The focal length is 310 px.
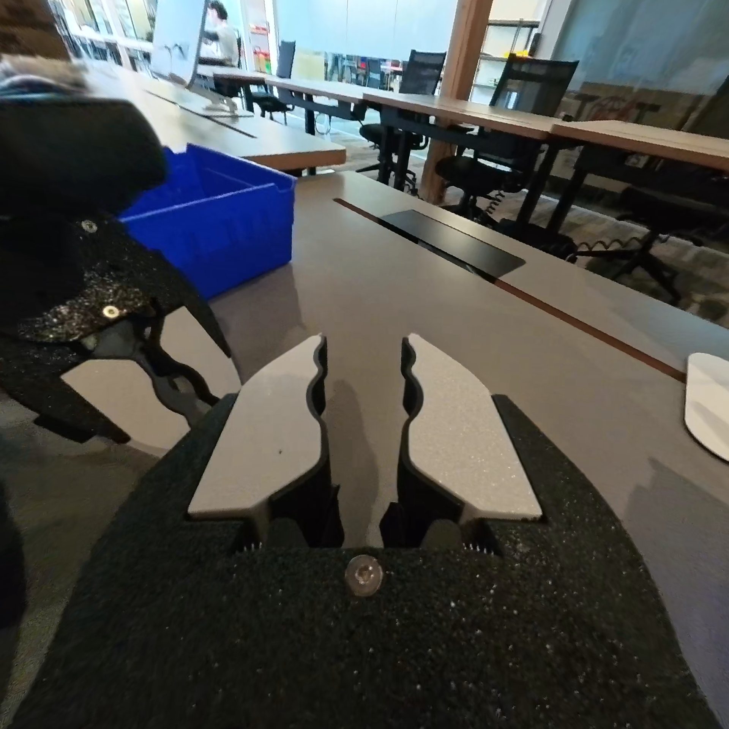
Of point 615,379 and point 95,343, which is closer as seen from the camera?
point 95,343

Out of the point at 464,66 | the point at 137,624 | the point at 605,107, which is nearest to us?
the point at 137,624

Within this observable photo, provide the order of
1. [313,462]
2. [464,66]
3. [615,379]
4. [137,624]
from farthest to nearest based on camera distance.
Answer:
[464,66]
[615,379]
[313,462]
[137,624]

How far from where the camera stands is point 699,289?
2.078 metres

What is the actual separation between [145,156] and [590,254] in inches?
101.05

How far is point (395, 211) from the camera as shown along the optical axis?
1.984ft

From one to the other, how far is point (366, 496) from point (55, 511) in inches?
7.61

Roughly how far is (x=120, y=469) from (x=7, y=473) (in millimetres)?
68

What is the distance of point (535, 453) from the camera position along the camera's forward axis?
0.073 meters

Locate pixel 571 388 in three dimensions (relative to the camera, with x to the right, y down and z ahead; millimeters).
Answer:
(204, 24, 301)

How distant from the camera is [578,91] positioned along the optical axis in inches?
110.46

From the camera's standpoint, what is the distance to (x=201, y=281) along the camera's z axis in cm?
32.7

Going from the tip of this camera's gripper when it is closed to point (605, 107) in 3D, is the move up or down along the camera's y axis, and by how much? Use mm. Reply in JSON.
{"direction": "up", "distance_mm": 2288}

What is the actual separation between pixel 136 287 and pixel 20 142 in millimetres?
94

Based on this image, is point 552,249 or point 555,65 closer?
point 552,249

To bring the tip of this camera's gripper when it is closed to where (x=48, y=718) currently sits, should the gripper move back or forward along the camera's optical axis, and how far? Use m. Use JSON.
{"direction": "back", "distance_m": 0.104}

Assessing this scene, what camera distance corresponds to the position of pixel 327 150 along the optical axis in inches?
28.37

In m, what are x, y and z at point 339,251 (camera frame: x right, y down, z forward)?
(-0.038, -0.171, 0.463)

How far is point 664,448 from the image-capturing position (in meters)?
0.260

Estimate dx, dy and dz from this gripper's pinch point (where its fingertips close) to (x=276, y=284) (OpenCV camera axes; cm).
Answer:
(-11.1, -9.1, 24.4)

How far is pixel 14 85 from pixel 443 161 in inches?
85.75

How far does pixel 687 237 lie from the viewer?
63.49 inches

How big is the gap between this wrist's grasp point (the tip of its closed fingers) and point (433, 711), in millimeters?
118

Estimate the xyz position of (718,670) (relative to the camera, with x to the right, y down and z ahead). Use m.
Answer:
(0.188, 0.162, 0.162)

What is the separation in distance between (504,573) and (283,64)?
5.343 meters

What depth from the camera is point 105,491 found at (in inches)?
7.83

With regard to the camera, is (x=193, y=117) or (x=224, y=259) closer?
(x=224, y=259)
